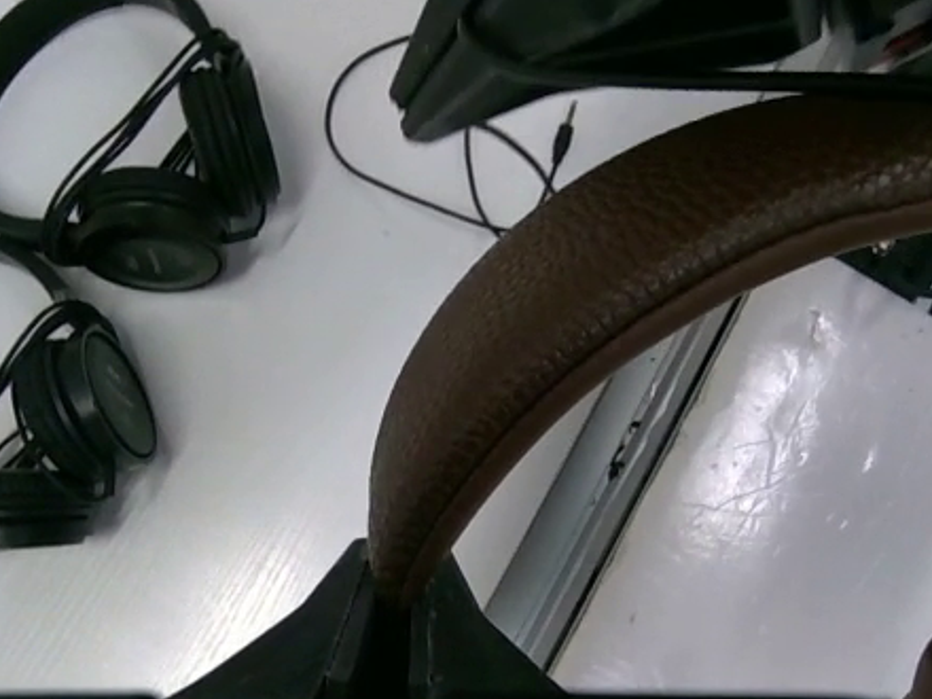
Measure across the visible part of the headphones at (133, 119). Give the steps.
True span ≈ 13.2 cm
Endpoints: (23, 242), (215, 30)
Span in the image = √((215 − 23)² + (242 − 30)²) = 286 px
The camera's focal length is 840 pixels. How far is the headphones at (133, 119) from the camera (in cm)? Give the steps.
Depth = focal length × true span ÷ span in the image = 840 × 13.2 ÷ 286 = 38.8 cm
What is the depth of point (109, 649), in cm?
39.5
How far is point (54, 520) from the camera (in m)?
0.35
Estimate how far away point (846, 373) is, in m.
0.43
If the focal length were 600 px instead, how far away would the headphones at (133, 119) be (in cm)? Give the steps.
Depth = focal length × true span ÷ span in the image = 600 × 13.2 ÷ 286 = 27.7 cm
